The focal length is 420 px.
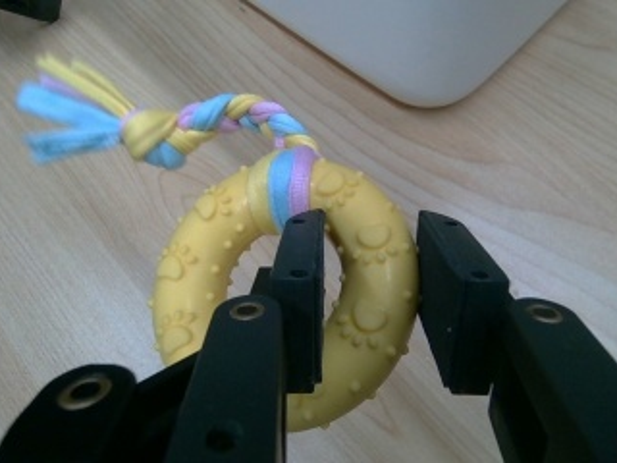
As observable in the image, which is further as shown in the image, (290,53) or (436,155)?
(290,53)

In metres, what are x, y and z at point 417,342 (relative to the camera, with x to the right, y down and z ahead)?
(0.048, 0.048, 0.180)

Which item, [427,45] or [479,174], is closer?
[427,45]

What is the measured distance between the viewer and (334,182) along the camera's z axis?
112 millimetres

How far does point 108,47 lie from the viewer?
27.6 cm

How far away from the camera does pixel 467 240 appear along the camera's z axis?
0.282ft

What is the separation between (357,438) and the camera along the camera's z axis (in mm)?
170

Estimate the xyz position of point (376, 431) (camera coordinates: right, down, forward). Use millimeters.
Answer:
(28, 82, 170)

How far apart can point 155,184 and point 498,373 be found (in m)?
0.202

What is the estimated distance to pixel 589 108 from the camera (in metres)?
0.211

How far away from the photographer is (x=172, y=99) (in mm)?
252

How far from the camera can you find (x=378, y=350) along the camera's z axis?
0.092m

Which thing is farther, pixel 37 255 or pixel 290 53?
pixel 290 53

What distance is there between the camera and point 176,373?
0.068m

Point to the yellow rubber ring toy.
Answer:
(371, 294)

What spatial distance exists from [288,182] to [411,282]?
4.4cm

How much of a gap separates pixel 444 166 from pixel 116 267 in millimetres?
172

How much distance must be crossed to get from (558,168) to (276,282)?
18.6cm
